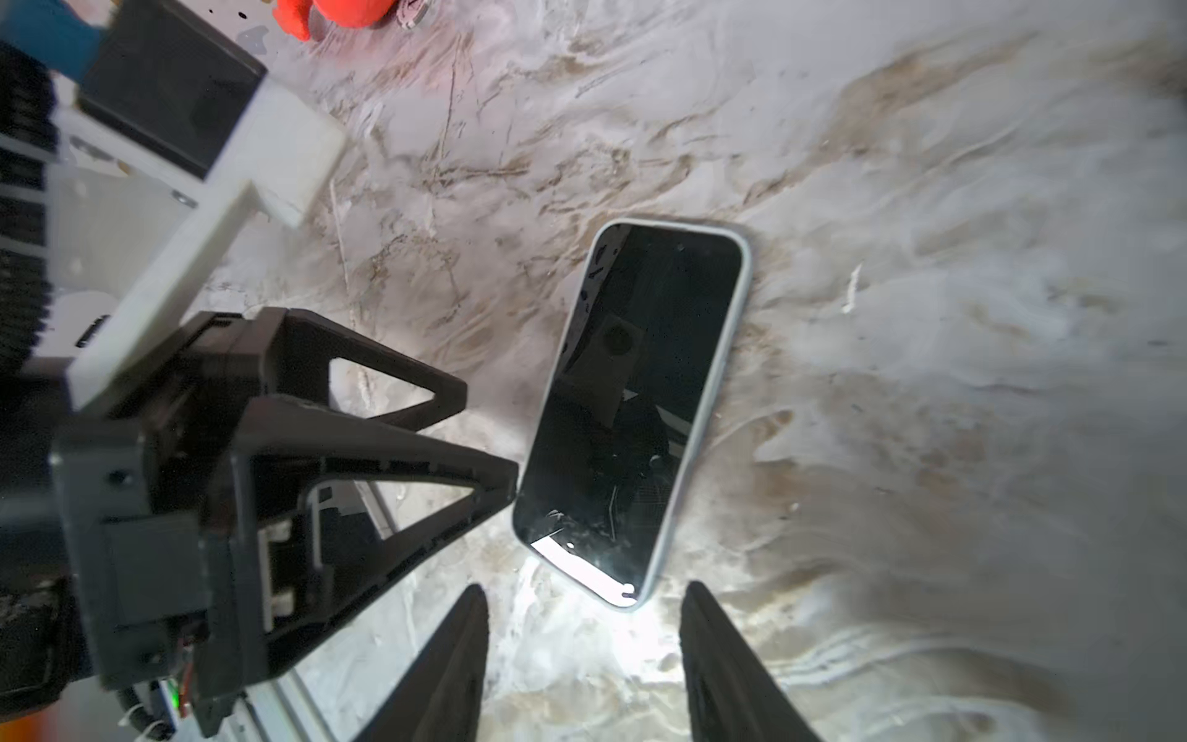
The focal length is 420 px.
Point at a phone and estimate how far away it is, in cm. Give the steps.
Location: (661, 297)
Endpoints: (575, 580), (682, 224)
Apparent span = √((682 − 575)² + (580 − 224)²) = 372 px
Physical span ≈ 15.3 cm
Depth = focal length × physical span ÷ apparent span = 420 × 15.3 ÷ 372 = 17.3 cm
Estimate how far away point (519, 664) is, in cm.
19.4
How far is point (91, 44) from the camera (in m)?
0.085
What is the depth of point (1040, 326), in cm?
12.6
